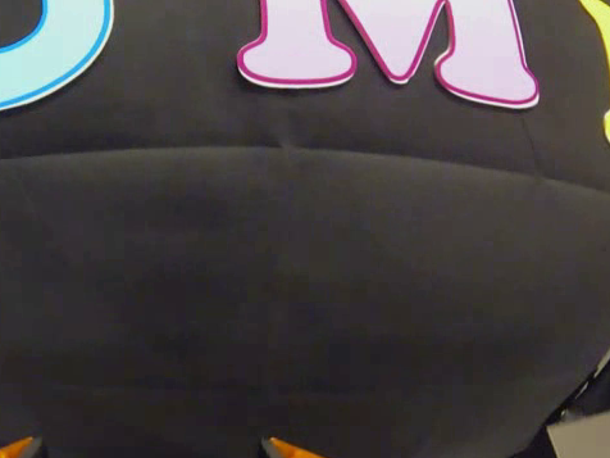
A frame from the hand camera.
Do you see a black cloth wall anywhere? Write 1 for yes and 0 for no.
1
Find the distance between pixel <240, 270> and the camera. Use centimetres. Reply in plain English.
About 46.2 cm from the camera.
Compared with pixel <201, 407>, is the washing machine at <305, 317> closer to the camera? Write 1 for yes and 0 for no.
This photo doesn't show any washing machine.
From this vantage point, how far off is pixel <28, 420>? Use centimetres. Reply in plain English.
51.5 cm.
